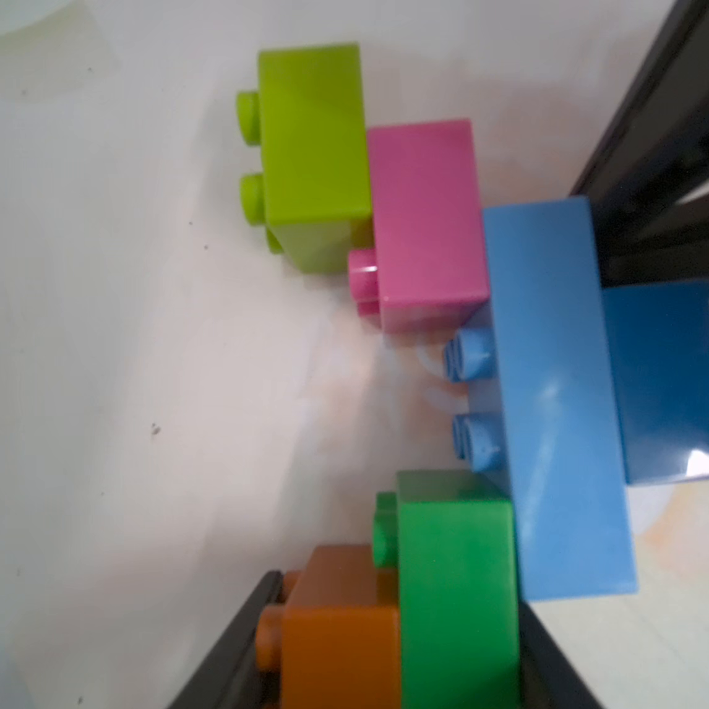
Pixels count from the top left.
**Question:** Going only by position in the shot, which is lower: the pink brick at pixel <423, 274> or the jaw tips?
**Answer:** the jaw tips

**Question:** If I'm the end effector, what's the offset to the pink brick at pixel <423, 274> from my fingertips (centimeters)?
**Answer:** 0.7 cm to the right, 6.5 cm up and 1.9 cm forward

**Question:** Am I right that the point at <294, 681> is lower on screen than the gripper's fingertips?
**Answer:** yes

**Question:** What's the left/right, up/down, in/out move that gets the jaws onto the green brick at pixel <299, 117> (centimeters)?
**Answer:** 1.9 cm to the left, 9.1 cm up and 3.8 cm forward

